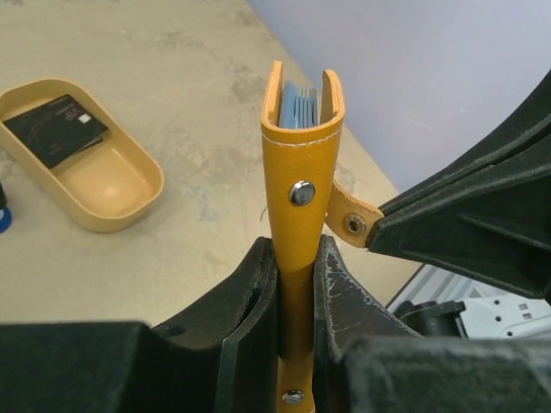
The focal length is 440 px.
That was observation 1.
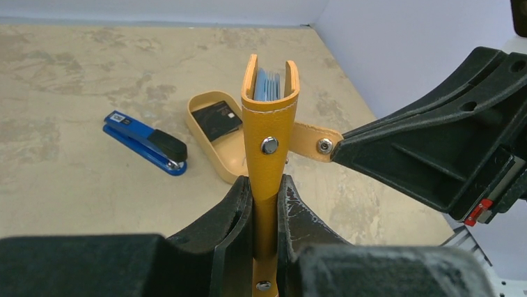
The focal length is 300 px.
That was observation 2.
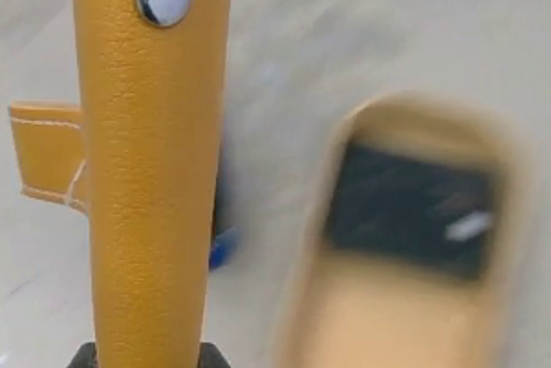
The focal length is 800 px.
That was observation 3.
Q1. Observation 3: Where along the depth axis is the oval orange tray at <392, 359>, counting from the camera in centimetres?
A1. About 42.4 cm

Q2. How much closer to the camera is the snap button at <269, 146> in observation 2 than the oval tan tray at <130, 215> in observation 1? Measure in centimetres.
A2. 36.2 cm

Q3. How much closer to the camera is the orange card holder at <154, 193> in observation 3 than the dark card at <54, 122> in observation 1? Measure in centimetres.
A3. 38.4 cm

